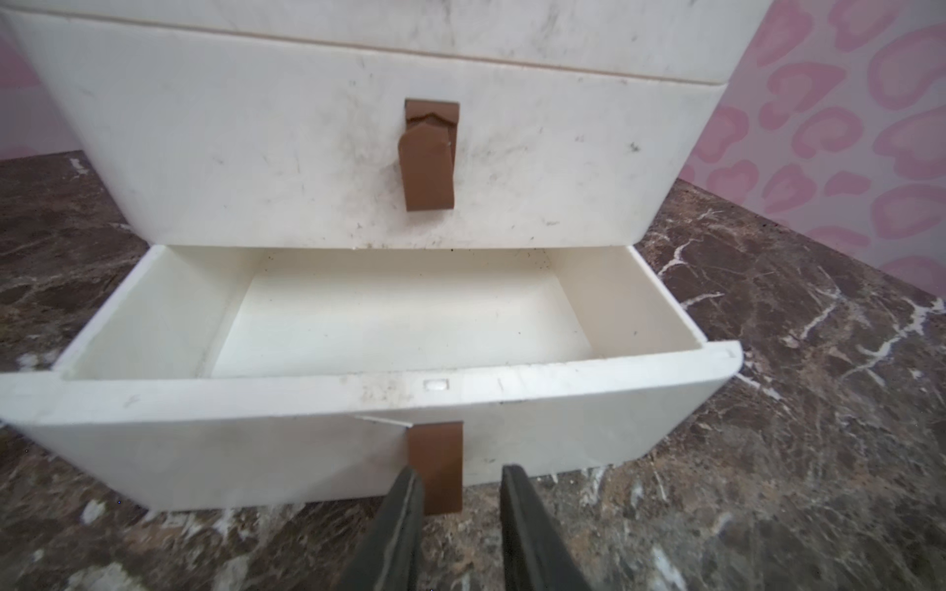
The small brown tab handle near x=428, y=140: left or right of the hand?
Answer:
left
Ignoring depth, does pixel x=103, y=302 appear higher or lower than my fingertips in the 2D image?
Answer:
higher
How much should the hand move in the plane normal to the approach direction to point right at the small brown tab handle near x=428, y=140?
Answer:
left 12 mm, then up 80 mm
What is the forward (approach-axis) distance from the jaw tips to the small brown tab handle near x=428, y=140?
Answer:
71 mm
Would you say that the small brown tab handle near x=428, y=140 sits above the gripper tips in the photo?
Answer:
yes
